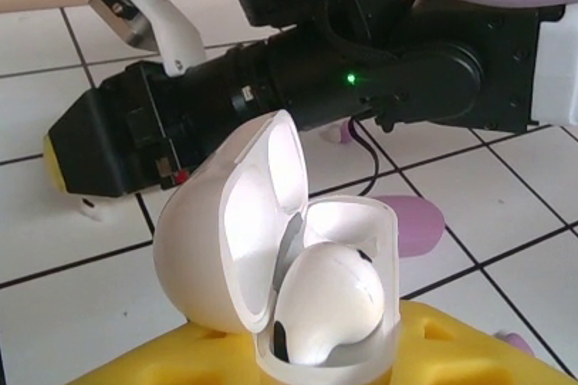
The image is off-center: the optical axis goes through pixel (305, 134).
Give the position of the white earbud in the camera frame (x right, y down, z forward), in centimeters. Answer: 0.4, 2.1, 7.7
